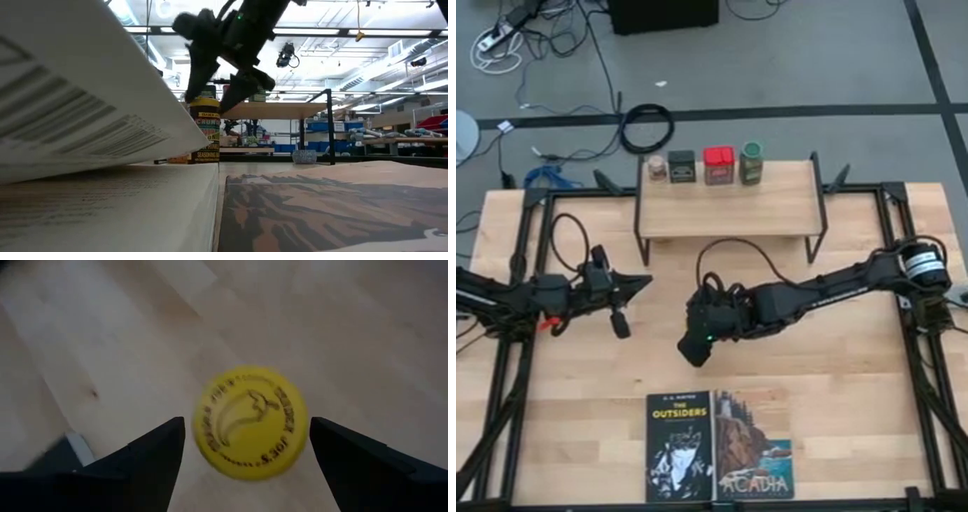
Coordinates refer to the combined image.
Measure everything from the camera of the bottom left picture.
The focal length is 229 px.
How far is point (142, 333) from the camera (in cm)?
24.7
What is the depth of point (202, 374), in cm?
22.2
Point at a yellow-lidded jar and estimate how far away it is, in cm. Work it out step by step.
Position in the image: (251, 422)
Opposite edges: (200, 399), (303, 448)
Size in pixels = √((303 − 200)² + (448 − 399)²) = 114 px
True size ≈ 4.5 cm
Distance from the camera = focal length × true size ÷ size in pixels = 229 × 4.5 ÷ 114 = 9.0 cm
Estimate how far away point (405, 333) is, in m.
0.197
